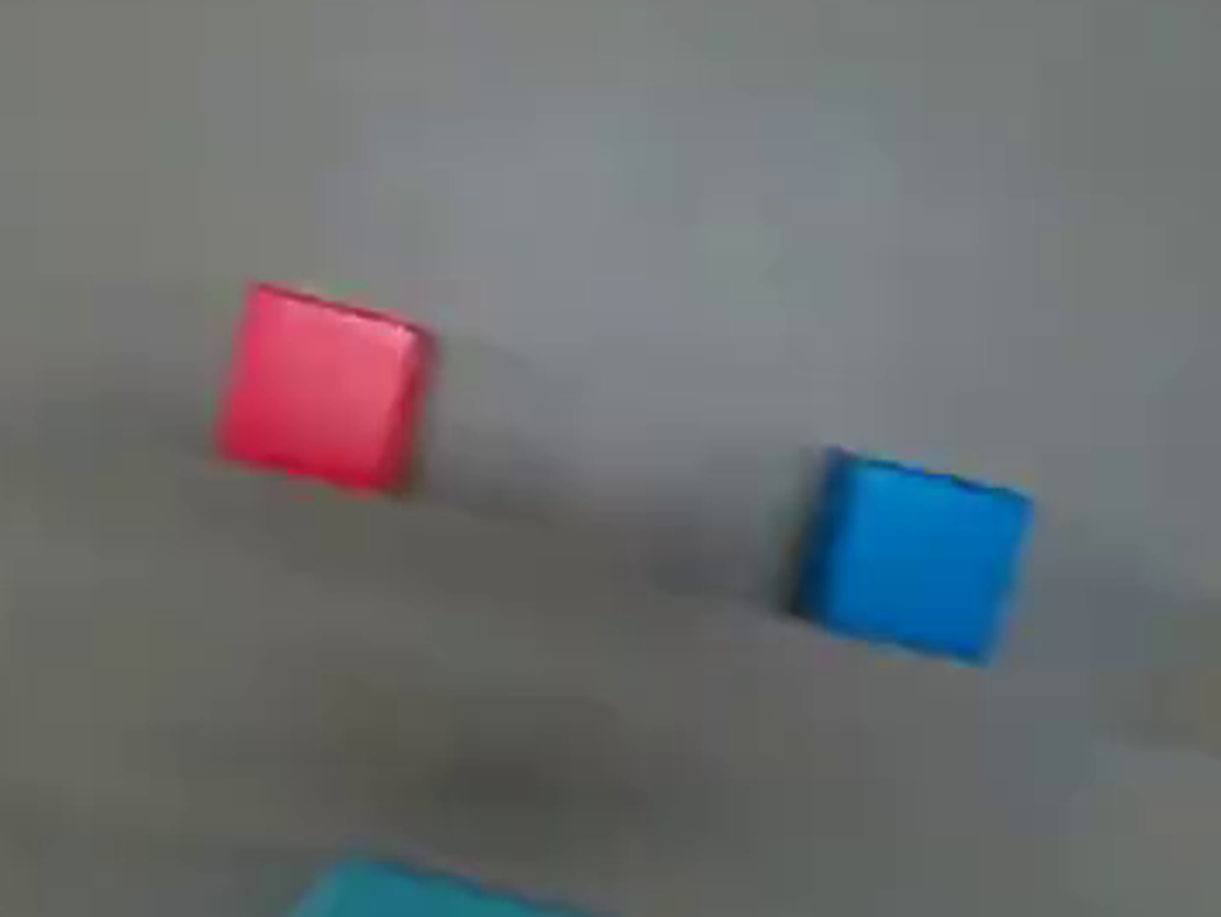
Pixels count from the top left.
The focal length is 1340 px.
The red block at (323, 389) is approximately 5.2 centimeters in width.
Looking through the camera, the red block at (323, 389) is about 37.6 centimeters away.
